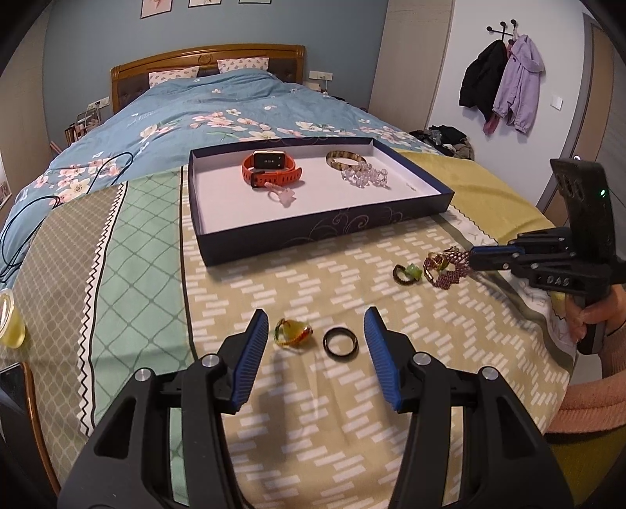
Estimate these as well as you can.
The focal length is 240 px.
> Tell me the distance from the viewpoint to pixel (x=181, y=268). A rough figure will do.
Approx. 0.17 m.
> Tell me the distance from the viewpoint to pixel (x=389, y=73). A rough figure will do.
Approx. 1.91 m.
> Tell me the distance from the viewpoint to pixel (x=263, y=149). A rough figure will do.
Approx. 0.31 m.
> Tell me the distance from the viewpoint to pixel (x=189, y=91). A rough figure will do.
Approx. 1.21 m.
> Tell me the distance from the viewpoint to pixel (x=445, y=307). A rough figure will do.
Approx. 0.17 m.
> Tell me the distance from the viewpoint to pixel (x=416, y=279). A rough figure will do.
Approx. 0.19 m.
